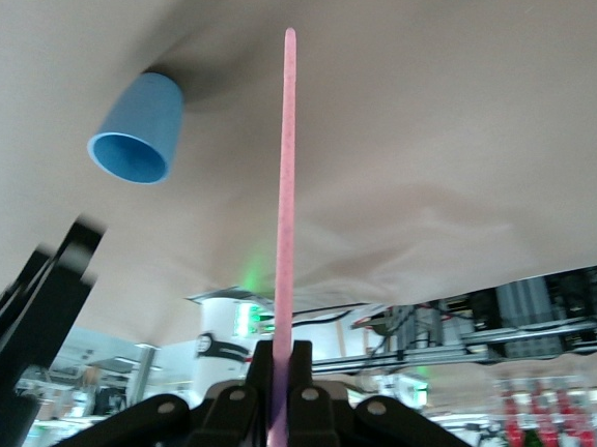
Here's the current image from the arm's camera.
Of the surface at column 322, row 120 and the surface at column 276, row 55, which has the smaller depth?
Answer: the surface at column 276, row 55
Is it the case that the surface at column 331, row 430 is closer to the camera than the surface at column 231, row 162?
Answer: yes
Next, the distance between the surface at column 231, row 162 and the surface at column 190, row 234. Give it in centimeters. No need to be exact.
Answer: around 23 cm
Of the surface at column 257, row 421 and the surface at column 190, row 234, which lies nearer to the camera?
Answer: the surface at column 257, row 421
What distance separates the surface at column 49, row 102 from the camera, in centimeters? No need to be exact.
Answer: around 49 cm
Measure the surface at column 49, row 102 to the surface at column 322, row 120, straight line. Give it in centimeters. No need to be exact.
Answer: around 33 cm
